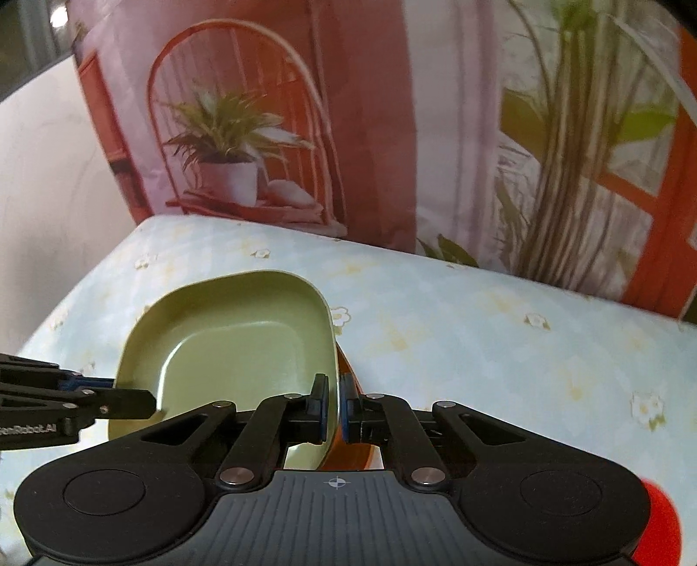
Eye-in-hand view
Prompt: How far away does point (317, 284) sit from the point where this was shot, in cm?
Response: Roughly 33.2 centimeters

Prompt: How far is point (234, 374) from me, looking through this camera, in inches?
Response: Roughly 6.9 inches

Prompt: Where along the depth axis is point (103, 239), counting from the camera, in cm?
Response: Roughly 93.0 centimeters

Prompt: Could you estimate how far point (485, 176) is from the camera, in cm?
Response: Roughly 31.2 centimeters

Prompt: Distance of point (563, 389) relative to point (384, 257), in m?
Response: Roughly 0.233 meters

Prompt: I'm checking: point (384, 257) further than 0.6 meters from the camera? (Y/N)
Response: N

